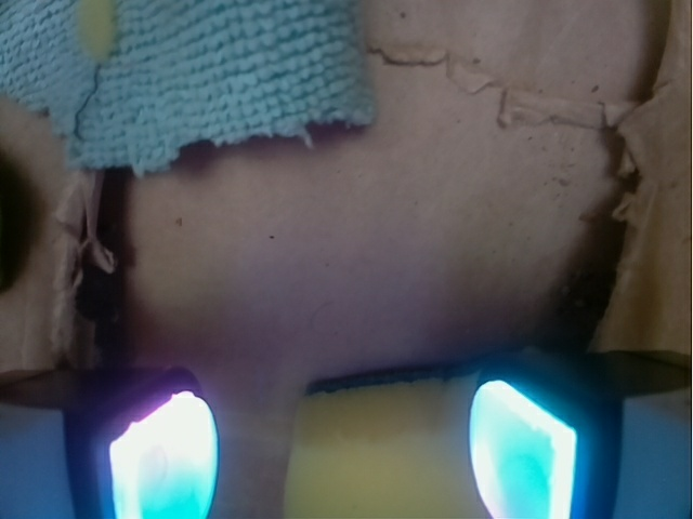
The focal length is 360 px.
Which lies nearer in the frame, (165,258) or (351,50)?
(351,50)

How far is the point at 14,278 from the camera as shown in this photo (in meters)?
0.073

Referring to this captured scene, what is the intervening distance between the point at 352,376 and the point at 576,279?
0.057 m

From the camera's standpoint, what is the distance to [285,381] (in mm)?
87

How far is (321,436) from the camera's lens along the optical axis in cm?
6.8

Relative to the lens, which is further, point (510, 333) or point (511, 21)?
point (510, 333)

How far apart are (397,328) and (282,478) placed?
53mm

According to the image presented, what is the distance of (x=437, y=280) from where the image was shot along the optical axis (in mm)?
81

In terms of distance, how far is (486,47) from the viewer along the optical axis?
6.5cm

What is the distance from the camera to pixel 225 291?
0.263 feet

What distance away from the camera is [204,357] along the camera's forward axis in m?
0.084

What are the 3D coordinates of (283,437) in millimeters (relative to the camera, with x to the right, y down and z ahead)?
(-12, 45, 92)

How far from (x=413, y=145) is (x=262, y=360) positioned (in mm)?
59

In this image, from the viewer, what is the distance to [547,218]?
7.6 cm

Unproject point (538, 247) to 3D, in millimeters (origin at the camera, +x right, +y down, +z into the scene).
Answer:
(47, -4, 78)

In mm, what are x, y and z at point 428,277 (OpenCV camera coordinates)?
(22, 3, 81)

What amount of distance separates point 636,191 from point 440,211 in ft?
0.127

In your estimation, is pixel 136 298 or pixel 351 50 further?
pixel 136 298

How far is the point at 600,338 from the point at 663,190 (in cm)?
3.4

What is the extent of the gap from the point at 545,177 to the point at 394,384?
0.056 metres

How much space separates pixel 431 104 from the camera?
0.228 ft
